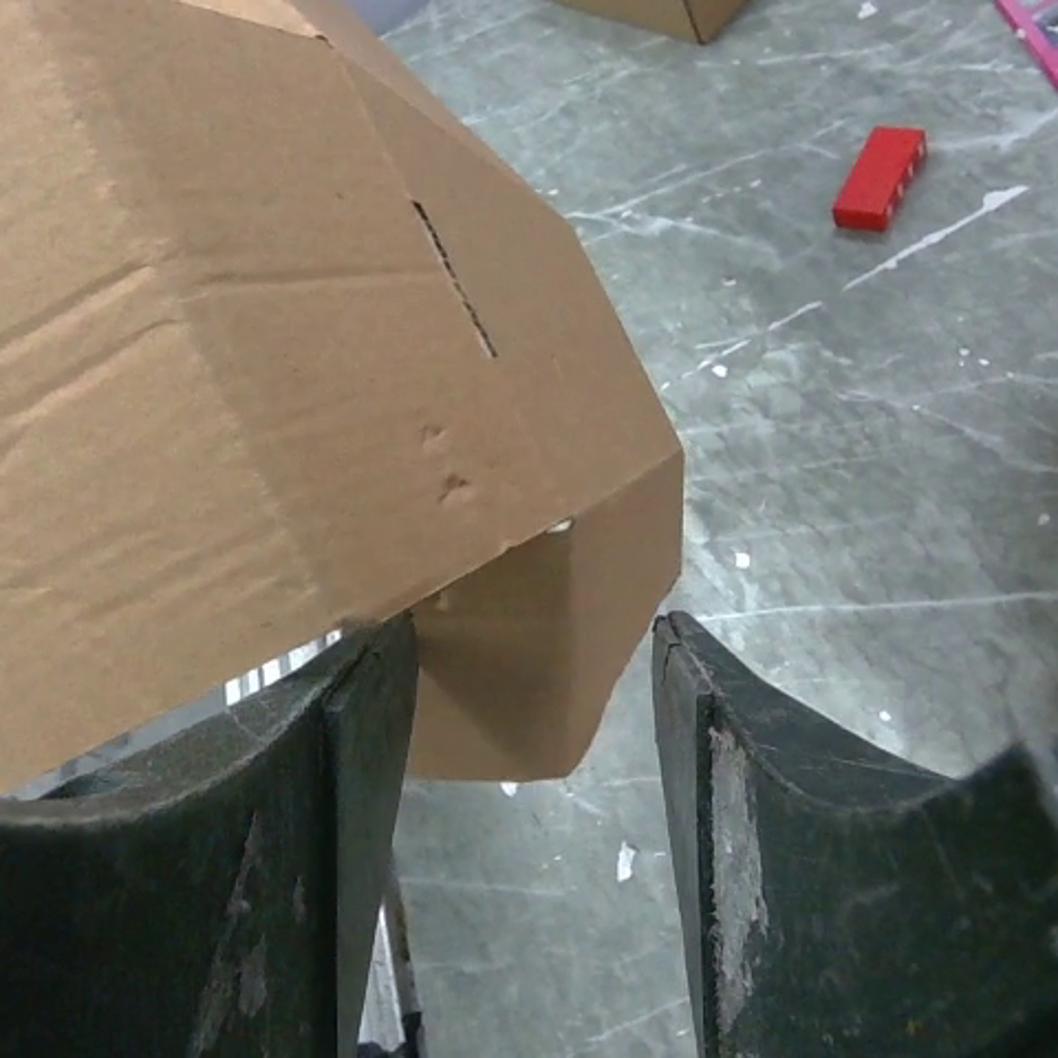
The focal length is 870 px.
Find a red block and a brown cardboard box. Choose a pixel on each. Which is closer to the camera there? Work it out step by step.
Red block: pixel (891, 155), depth ≈ 46.0 cm
Brown cardboard box: pixel (230, 364), depth ≈ 11.3 cm
Depths: 11.3 < 46.0
Answer: brown cardboard box
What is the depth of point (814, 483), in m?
0.42
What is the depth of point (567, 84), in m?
0.63
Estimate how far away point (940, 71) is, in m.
0.48
